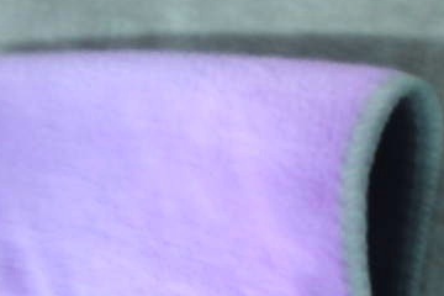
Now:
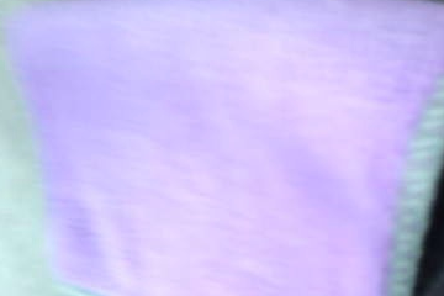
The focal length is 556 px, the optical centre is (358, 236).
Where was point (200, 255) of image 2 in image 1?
[131, 282]
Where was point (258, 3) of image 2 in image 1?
[186, 62]
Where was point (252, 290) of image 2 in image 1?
out of view
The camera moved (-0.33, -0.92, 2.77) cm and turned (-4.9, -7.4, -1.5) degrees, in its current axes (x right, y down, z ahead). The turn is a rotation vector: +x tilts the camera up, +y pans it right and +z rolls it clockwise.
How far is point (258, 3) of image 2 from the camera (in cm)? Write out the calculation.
In image 1: (186, 62)
Lens distortion: small
Corrected for the turn = (186, 62) rotated by (4.9, 7.4, 1.5) degrees = (263, 11)
Shift in y = 11 - 3 = 8 px, too small to triangulate
Estimated depth ≈ 13.3 cm
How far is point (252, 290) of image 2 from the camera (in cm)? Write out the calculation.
In image 1: out of view, so can't triangulate
Estimated depth ≈ 16.4 cm
